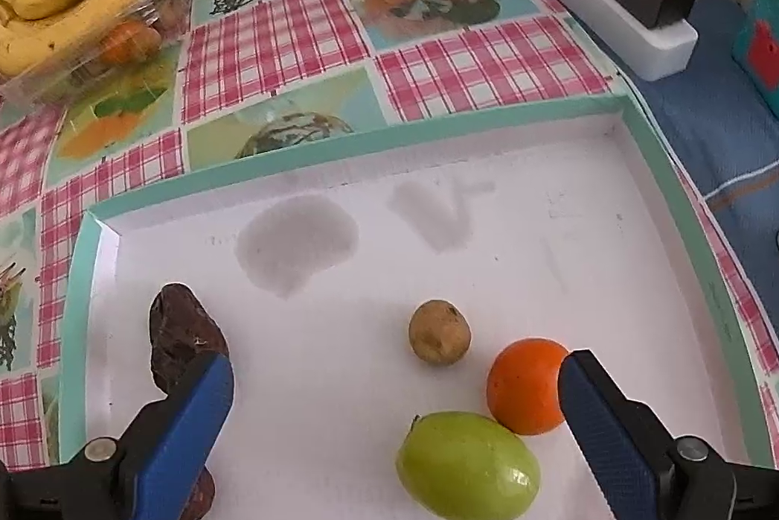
The z-distance from the camera to the tan round fruit at column 437, row 330 is 0.168m.
To grasp the tan round fruit at column 437, row 330, the gripper must open about 0.025m.
The distance between the camera and the green fruit at column 462, row 464 comes out to 0.132m.
The green fruit at column 462, row 464 lies at a distance from the tan round fruit at column 437, row 330 of about 0.052m.
